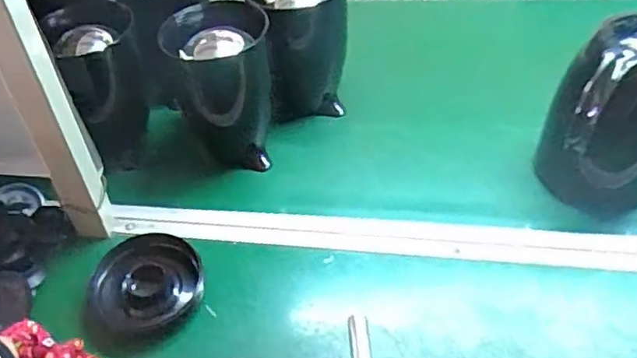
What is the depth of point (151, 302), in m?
0.660
